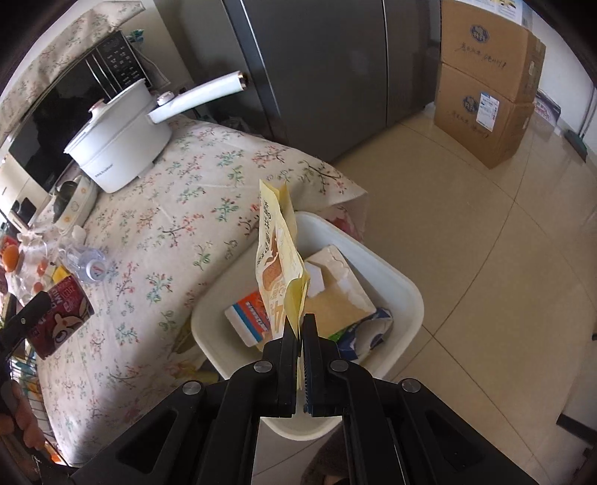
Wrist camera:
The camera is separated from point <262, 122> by 513 mm.
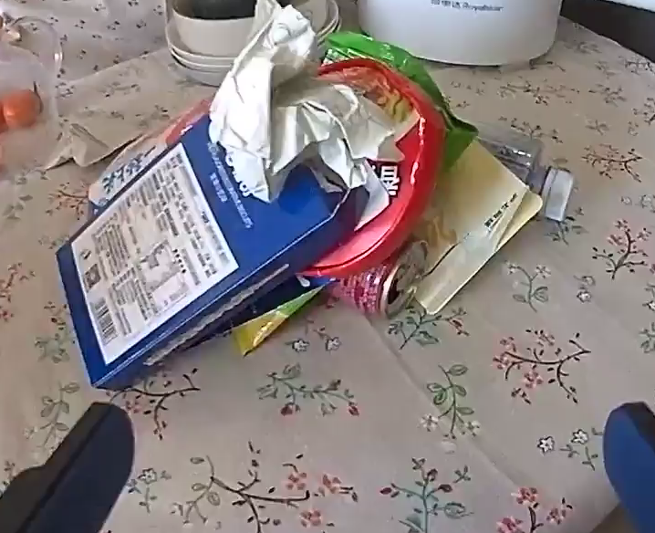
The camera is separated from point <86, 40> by 579 mm.
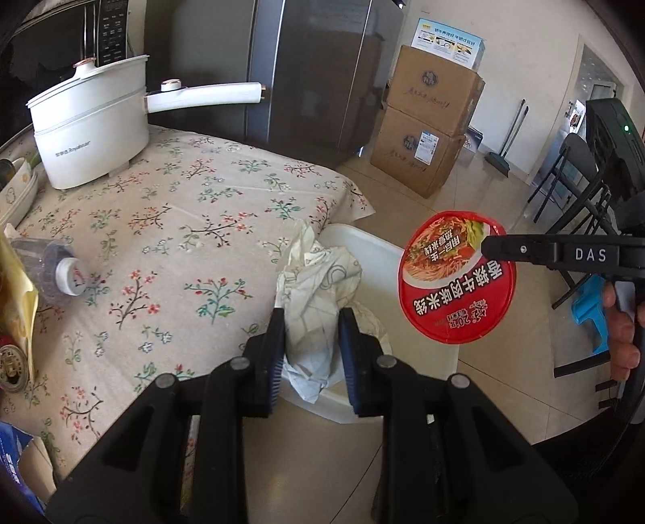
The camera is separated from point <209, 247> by 218 mm.
